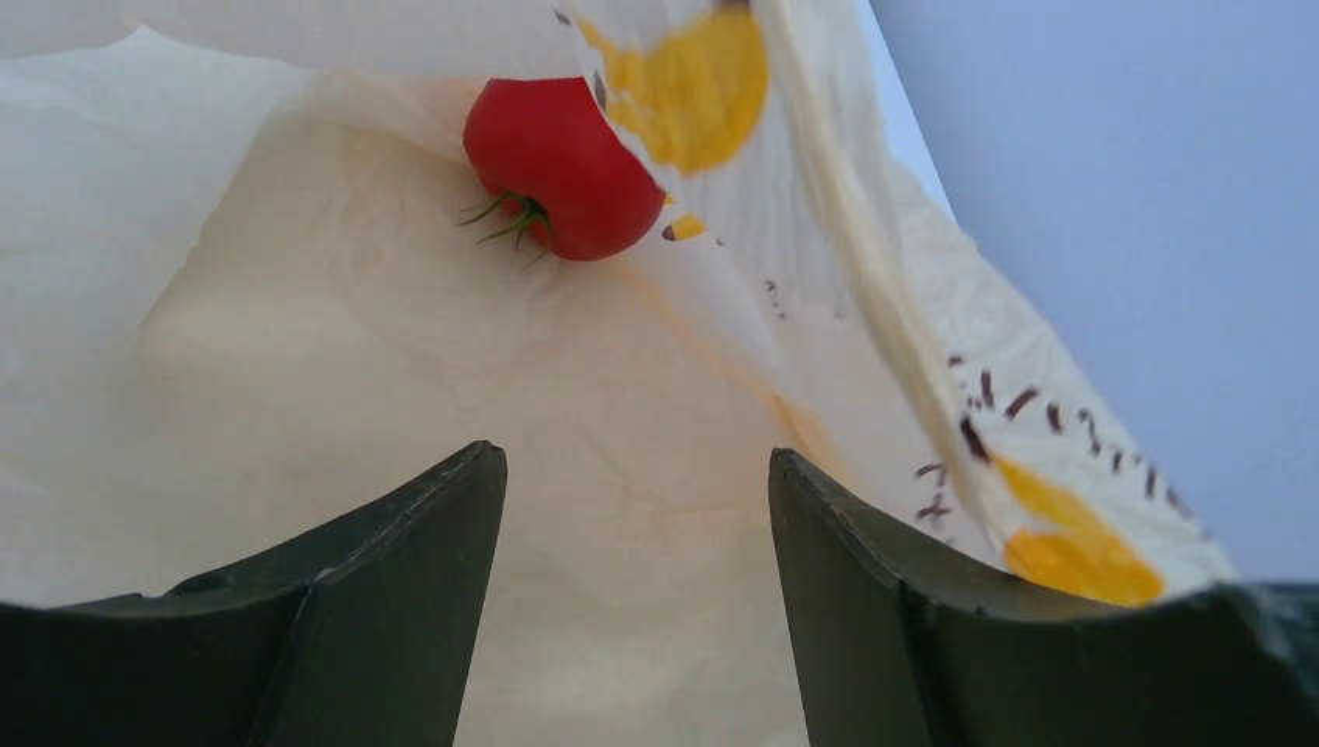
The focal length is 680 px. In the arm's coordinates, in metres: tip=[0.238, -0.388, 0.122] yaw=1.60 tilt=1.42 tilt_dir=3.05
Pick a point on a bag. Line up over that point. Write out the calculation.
Bag: pixel (272, 338)
Spot straight below the gripper: (444, 553)
Offset right in the picture: about -0.068 m
Offset up in the picture: about 0.058 m
Picture right, in the arm's axes = (cos(yaw), sin(yaw)) = (cos(1.60), sin(1.60)) = (-0.029, 1.000)
Picture up, in the arm's axes = (-sin(yaw), cos(yaw)) = (-1.000, -0.029)
Move = offset right * picture right + offset up * picture up = -0.068 * (-0.029, 1.000) + 0.058 * (-1.000, -0.029) = (-0.056, -0.070) m
Target = tip + move = (0.238, -0.388) + (-0.056, -0.070) = (0.182, -0.458) m
Length of the move = sqrt((-0.056)^2 + (-0.070)^2) = 0.090 m
Lined up before the move (within 0.02 m)? 0.090 >= 0.02, so no
